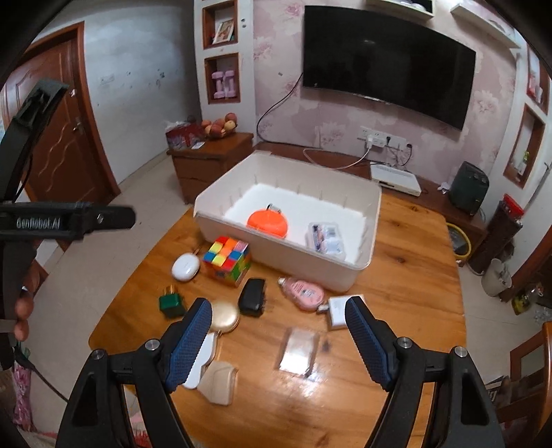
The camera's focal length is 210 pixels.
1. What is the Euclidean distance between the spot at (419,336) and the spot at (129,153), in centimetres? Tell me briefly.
The distance from the spot at (419,336) to the spot at (129,153) is 263.8 cm.
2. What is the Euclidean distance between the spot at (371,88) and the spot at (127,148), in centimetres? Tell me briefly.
The distance from the spot at (371,88) to the spot at (127,148) is 231.6 cm.
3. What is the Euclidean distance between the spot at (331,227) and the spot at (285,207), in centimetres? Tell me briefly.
The distance from the spot at (331,227) to the spot at (285,207) is 13.4 cm.
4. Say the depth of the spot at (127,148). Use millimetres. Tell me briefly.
The spot at (127,148) has a depth from the camera of 1698 mm.
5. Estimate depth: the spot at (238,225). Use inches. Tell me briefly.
Along the camera's viewing axis, the spot at (238,225) is 12.4 in out.
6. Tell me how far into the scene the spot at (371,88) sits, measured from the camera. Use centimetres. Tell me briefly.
From the viewpoint of this photo, the spot at (371,88) is 91.9 cm away.
